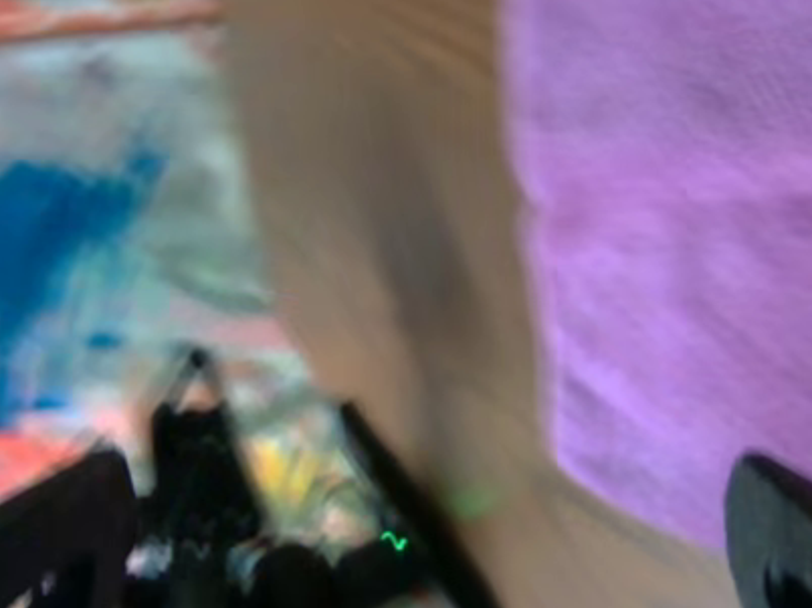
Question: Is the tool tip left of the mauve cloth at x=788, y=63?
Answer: Yes

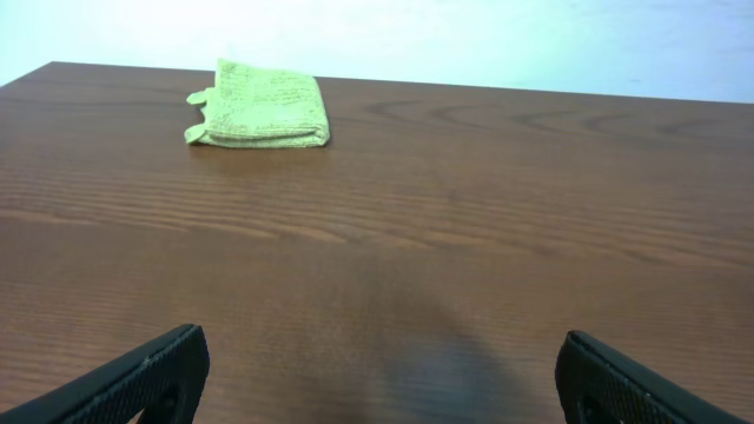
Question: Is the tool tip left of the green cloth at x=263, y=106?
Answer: No

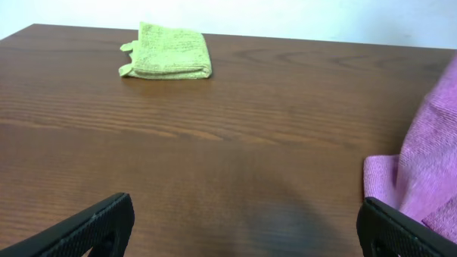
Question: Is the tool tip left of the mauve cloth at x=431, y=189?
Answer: Yes

